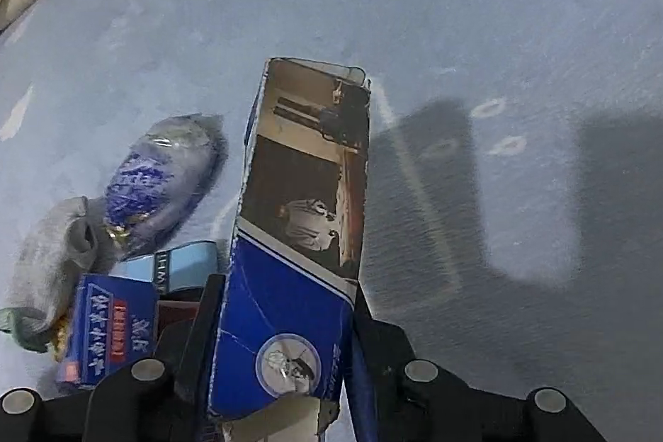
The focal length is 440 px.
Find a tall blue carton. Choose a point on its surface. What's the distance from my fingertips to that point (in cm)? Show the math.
Where the fingertips would meet: at (279, 292), depth ≈ 12.9 cm
Tall blue carton: at (299, 225), depth ≈ 10.0 cm
Ahead = object depth − fingertip depth = 10.0 − 12.9 = -2.9 cm
Right of the fingertips ≈ 0.4 cm
Down from the fingertips ≈ -2.4 cm
Distance = √(ahead² + right² + down²) = √((-2.9)² + 0.4² + (-2.4)²) = 3.8 cm
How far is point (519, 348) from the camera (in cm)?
12.8
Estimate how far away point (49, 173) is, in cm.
33.8
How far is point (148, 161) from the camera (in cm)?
22.4
